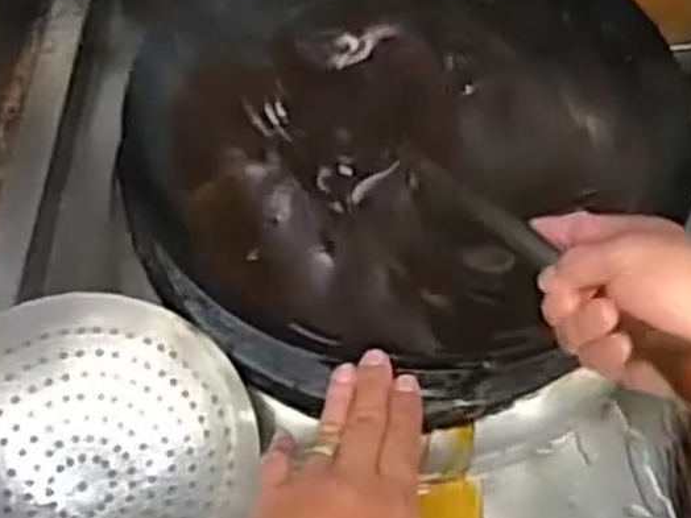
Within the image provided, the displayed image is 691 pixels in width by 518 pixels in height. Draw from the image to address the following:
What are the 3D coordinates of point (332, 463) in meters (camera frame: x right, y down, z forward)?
(-0.005, 0.111, 0.562)

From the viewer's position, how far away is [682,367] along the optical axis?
0.49 meters

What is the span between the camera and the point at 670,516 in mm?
812

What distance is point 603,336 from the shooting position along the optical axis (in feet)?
1.77

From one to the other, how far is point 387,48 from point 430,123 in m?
0.08

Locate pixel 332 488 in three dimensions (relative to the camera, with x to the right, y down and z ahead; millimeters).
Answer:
(-5, 117, 528)

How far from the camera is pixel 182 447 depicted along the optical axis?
79.1cm

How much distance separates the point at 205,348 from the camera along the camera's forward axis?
2.508 ft

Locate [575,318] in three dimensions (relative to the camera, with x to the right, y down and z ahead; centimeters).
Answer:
(13.1, 3.2, 55.6)

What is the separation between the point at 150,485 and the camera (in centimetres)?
78.3

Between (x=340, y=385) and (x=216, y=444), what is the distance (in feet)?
0.68

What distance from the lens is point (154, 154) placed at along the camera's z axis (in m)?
0.76

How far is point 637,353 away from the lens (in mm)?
516

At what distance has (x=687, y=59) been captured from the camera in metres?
0.97
